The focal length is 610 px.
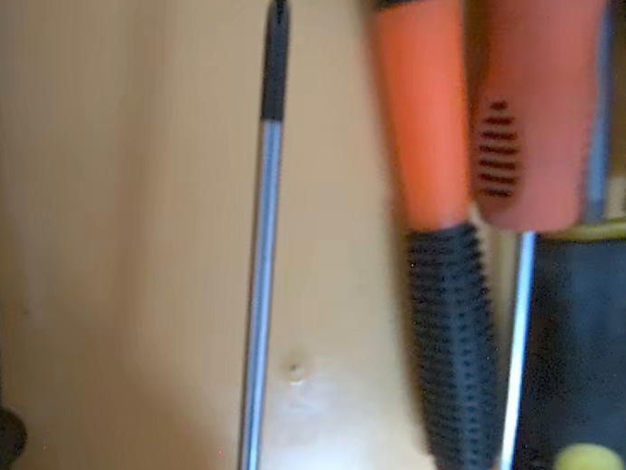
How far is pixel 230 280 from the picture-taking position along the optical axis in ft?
0.34

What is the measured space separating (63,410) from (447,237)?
69 millimetres

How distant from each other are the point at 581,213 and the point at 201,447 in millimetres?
73

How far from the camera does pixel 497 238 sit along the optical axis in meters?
0.12

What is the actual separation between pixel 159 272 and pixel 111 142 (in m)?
0.02

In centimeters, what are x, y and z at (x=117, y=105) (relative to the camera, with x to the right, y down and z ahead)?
(-3.0, -1.8, 9.3)

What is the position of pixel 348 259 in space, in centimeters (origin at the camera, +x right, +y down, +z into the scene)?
(0.5, 0.4, 10.8)

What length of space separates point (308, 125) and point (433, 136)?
1.9 centimetres

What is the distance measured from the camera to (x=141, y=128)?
0.10m

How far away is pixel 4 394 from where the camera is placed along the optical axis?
3.65 inches

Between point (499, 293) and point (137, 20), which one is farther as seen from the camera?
point (499, 293)

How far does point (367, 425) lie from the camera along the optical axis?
113 millimetres

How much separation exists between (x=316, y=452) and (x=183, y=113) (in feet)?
0.20

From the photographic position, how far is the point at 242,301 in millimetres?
103

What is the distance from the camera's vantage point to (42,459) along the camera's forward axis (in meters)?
0.10

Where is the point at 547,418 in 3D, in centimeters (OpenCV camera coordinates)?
(4.0, 3.0, 11.0)

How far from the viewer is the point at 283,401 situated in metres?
0.11

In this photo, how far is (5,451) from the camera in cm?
8.4
